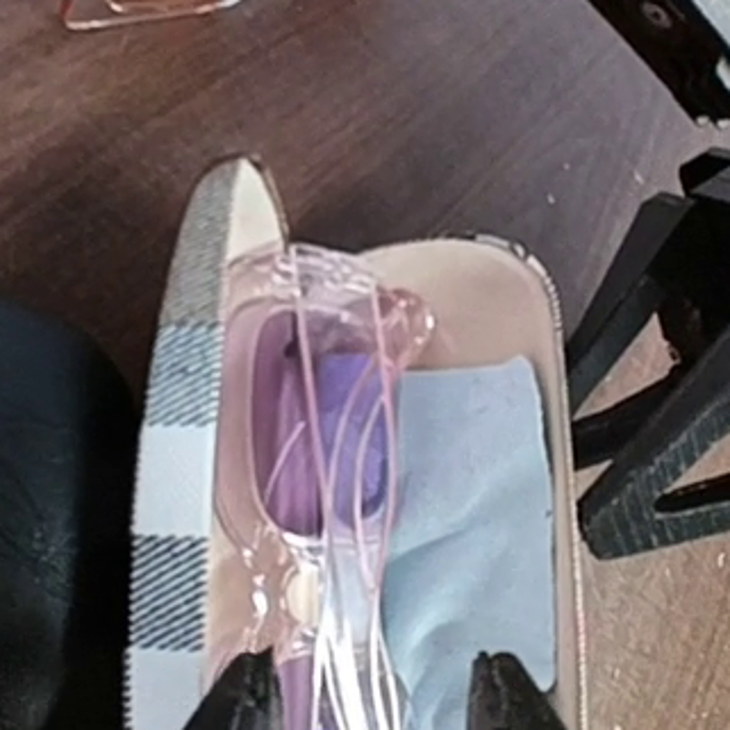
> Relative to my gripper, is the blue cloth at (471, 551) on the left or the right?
right
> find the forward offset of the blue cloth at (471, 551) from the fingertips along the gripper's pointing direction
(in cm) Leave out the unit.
5.9
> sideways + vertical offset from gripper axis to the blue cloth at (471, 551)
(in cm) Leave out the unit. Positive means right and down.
2.1, 3.1
